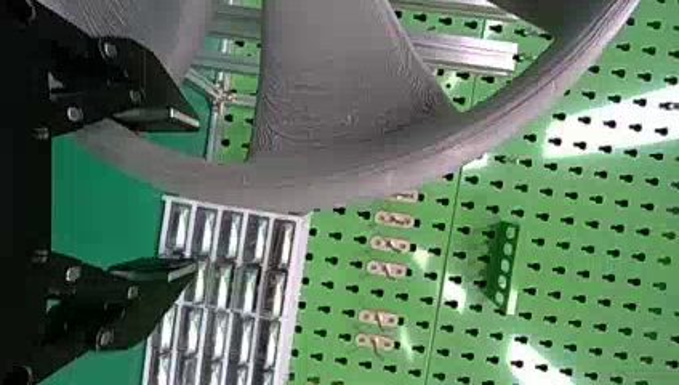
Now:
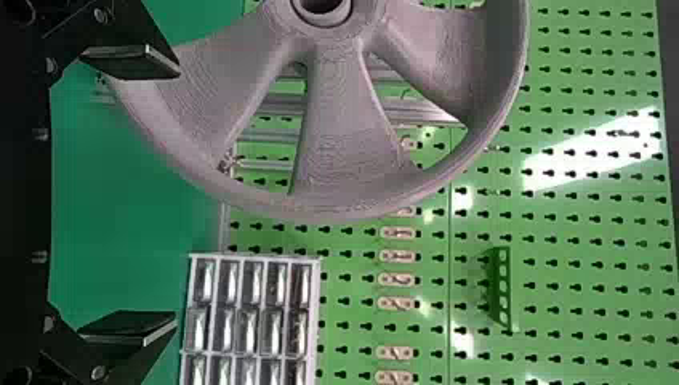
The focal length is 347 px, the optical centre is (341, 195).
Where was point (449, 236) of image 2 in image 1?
[454, 204]
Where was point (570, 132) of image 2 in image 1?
[616, 99]
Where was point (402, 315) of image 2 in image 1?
[392, 281]
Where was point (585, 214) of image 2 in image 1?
[612, 196]
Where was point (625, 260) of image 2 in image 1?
[645, 251]
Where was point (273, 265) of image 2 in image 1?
[253, 218]
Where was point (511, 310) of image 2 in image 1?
[509, 290]
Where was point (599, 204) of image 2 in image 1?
[631, 187]
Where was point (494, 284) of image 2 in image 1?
[495, 261]
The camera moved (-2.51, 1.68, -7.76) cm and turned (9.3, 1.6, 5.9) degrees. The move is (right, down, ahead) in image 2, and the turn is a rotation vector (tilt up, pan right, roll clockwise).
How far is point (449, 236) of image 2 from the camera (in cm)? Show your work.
Same point in image 1: (454, 204)
Lens distortion: small
Corrected for the turn = (454, 204) rotated by (-9.3, -1.6, -5.9) degrees = (448, 249)
Disparity in y = 249 - 236 = 13 px
Pixels from centre = 249 - 195 = 54 px
Depth = (focal length * move down - pixels from centre * move ahead) / disparity = (347 * 1.68 - 54 * (-7.76)) / 13 = (582.96 - (-419.04)) / 13 = 1002 / 13 = 77.1 cm
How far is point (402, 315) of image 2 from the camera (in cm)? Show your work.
Same point in image 1: (392, 281)
Lens distortion: small
Corrected for the turn = (392, 281) rotated by (-9.3, -1.6, -5.9) degrees = (397, 338)
Disparity in y = 338 - 315 = 23 px
Pixels from centre = 338 - 195 = 143 px
Depth = (focal length * move down - pixels from centre * move ahead) / disparity = (347 * 1.68 - 143 * (-7.76)) / 23 = (582.96 - (-1109.68)) / 23 = 1692.64 / 23 = 73.6 cm
